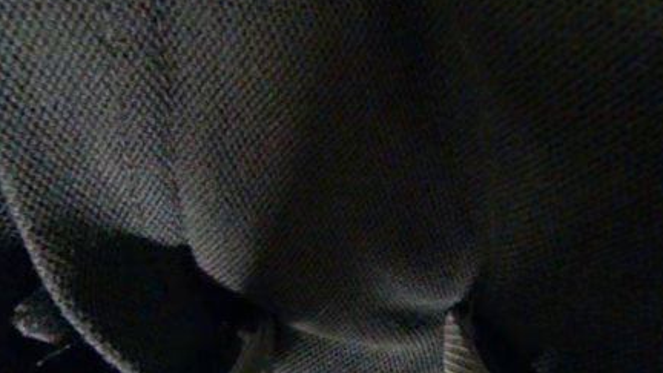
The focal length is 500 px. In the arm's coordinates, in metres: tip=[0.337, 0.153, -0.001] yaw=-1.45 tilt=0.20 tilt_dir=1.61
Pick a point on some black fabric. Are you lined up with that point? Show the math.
Black fabric: at (352, 105)
Spot straight below the gripper: (361, 340)
Error right in the image ≈ 0.000 m
Error up in the image ≈ 0.047 m
Image right, in the arm's axes = (cos(yaw), sin(yaw)) = (cos(-1.45), sin(-1.45)) = (0.121, -0.993)
Image up, in the arm's axes = (-sin(yaw), cos(yaw)) = (0.993, 0.121)
Move = error right × image right + error up × image up = 0.000 × (0.121, -0.993) + 0.047 × (0.993, 0.121) = (0.047, 0.006) m
Goal = tip + move = (0.337, 0.153) + (0.047, 0.006) = (0.384, 0.159) m
Length of the move = √(0.047² + 0.006²) = 0.047 m
Lined up (within 0.02 m)? 0.047 ≥ 0.02, so no
